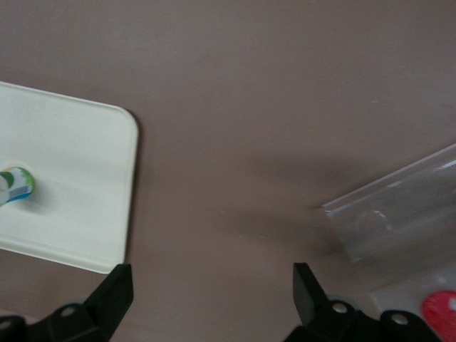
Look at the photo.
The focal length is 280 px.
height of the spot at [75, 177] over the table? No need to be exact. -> 0 millimeters
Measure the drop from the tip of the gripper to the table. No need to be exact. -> 240 millimeters
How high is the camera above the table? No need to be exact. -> 377 millimeters
